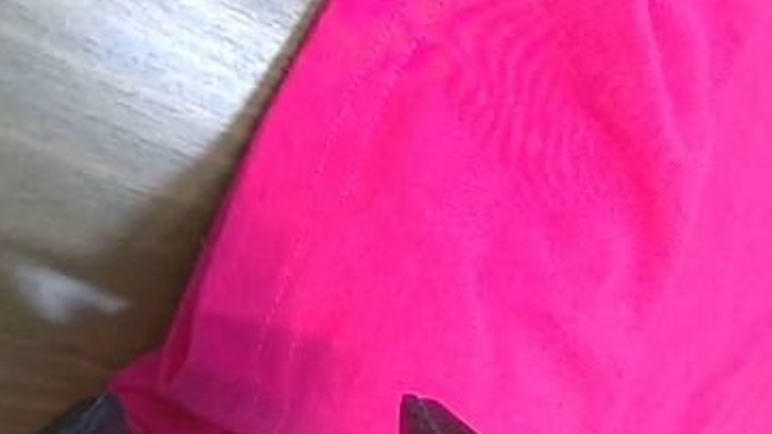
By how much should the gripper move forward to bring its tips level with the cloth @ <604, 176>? About 7.4 centimeters
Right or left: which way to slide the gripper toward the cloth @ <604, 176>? Right
